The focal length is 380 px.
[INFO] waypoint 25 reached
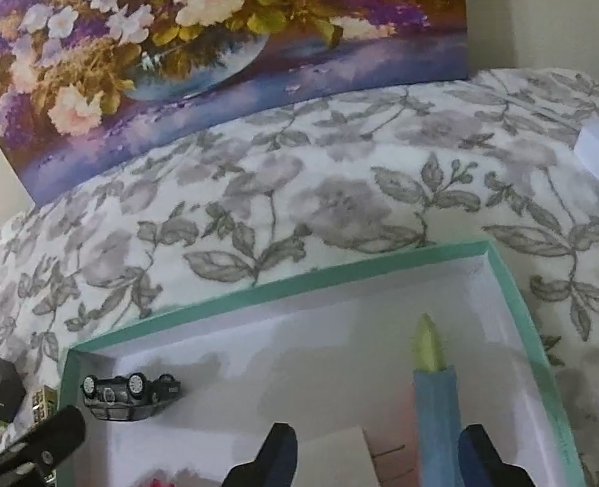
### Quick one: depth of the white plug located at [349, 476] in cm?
13.5

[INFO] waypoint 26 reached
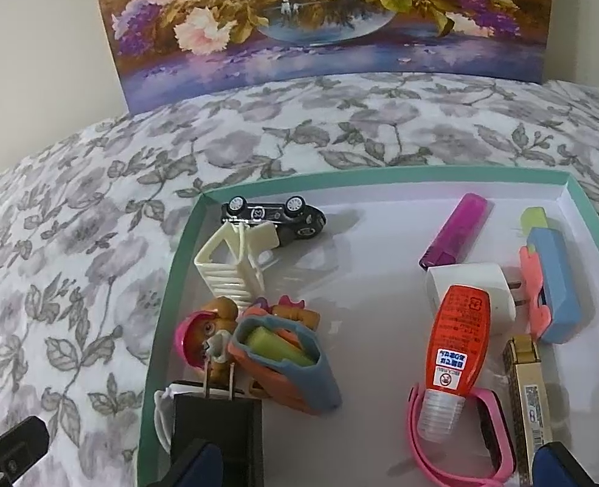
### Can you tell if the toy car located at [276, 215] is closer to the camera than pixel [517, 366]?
no

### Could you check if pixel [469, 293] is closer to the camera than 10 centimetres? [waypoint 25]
no

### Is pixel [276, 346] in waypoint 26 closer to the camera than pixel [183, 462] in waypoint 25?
yes

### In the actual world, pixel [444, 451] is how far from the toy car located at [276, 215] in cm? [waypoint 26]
17.8

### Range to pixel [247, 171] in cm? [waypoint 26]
34.6

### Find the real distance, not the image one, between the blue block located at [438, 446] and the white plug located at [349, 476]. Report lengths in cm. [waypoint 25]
4.1

